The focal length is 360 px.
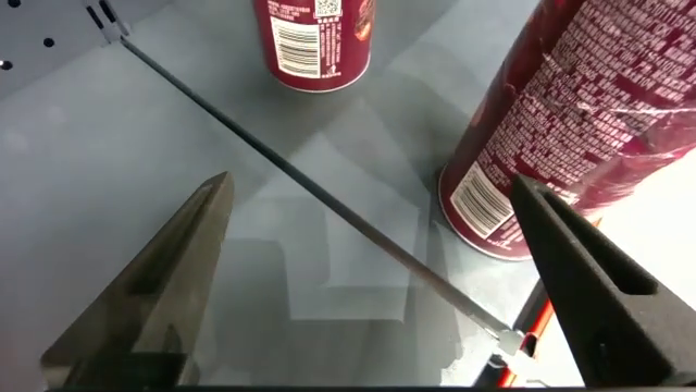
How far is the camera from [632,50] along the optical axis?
81mm

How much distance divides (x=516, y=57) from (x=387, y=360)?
12.5 centimetres

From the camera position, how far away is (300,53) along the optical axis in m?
0.191

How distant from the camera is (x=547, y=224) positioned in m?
0.105

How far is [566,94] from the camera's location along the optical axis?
9.8cm

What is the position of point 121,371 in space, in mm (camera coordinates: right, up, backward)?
(-39, -29, -63)

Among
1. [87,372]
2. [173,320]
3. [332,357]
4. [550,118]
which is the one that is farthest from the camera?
[332,357]

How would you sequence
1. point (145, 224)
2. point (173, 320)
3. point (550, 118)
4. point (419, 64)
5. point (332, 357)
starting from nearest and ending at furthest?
point (173, 320) → point (550, 118) → point (332, 357) → point (145, 224) → point (419, 64)

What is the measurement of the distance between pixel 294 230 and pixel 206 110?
9.4 cm

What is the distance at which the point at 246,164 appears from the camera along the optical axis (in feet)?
0.636

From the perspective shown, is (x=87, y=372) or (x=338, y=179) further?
(x=338, y=179)

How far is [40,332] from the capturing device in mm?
153

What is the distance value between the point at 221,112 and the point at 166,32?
0.078 meters

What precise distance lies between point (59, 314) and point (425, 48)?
0.810ft

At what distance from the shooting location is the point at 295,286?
0.166 m

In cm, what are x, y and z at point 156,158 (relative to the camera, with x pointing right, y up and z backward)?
(-10.2, 2.4, -19.3)

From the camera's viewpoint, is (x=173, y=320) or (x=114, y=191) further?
(x=114, y=191)

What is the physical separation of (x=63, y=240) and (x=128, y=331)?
5.46 inches

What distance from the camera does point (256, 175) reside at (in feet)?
0.627

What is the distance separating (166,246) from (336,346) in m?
0.091

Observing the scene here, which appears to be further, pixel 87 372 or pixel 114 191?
pixel 114 191

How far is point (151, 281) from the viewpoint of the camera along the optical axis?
83 mm

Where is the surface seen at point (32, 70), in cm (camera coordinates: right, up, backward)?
(-18.1, 7.7, -20.7)
